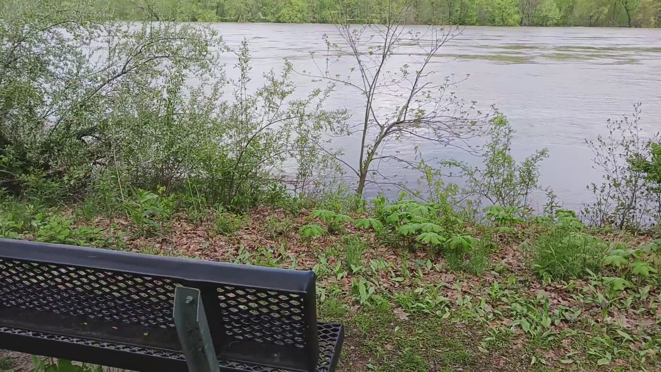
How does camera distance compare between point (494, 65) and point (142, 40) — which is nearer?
point (142, 40)

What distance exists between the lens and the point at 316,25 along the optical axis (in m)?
18.8

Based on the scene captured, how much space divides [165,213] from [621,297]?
12.5 ft

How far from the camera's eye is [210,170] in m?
5.92

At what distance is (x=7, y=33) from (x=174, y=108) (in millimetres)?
2073

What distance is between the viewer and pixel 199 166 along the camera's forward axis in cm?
606

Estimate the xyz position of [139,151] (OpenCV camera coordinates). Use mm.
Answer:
(-2244, -407, 6023)

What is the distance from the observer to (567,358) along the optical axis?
9.07 ft

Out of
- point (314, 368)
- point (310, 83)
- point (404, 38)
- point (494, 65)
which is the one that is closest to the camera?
point (314, 368)

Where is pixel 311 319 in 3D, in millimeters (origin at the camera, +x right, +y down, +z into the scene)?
(-49, 333, 1284)

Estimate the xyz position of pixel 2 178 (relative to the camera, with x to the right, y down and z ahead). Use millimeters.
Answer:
(-3983, -90, 6219)

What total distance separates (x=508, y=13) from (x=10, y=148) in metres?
16.0

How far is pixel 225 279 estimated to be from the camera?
1.21 meters

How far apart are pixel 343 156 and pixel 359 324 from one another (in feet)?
22.4

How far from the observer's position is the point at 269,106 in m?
6.34

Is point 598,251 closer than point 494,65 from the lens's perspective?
Yes

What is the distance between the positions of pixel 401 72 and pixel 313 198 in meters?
2.93

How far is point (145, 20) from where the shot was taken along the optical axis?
6625mm

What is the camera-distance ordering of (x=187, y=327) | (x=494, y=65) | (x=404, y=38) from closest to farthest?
(x=187, y=327)
(x=404, y=38)
(x=494, y=65)

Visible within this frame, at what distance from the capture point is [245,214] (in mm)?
5461

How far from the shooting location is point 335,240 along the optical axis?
461cm

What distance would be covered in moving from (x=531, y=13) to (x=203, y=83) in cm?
1632
